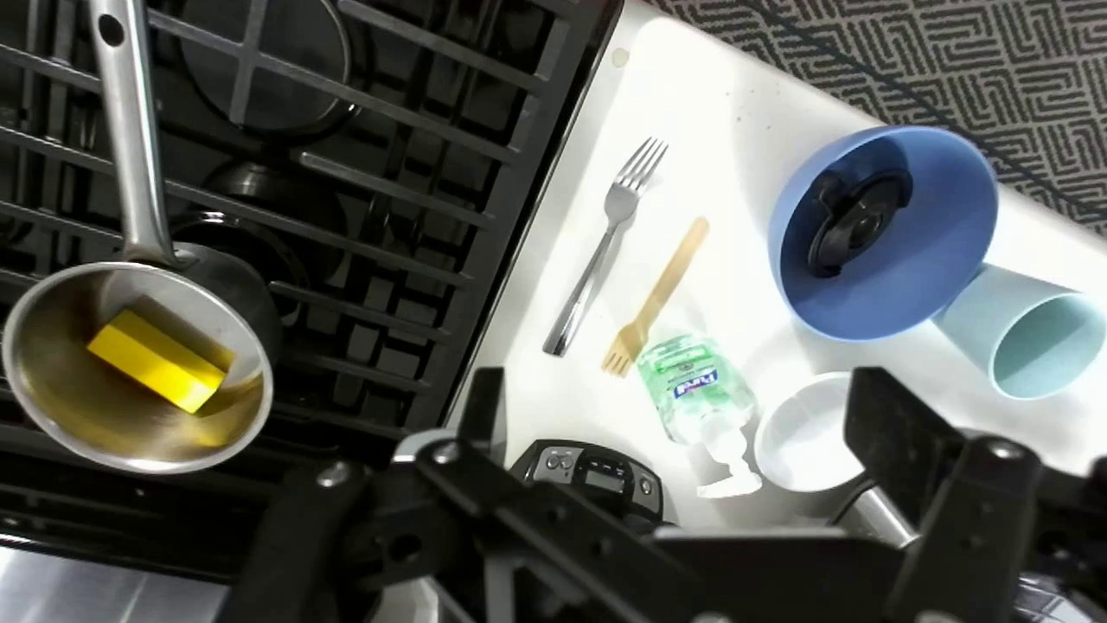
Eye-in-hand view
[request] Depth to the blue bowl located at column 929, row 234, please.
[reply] approx. 0.532m
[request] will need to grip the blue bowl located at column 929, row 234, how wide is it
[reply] approx. 0.182m
